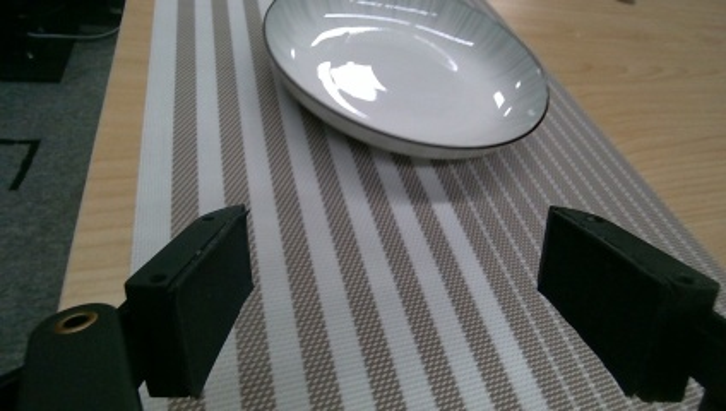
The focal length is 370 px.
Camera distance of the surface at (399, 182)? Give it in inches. 7.9 inches
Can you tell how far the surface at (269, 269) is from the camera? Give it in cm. 15.6 centimeters
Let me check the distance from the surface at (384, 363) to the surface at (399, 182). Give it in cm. 9.4 centimeters
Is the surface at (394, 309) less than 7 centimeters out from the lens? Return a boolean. False
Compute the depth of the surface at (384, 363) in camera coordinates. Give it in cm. 14.3 centimeters
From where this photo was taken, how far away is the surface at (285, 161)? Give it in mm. 193 millimeters
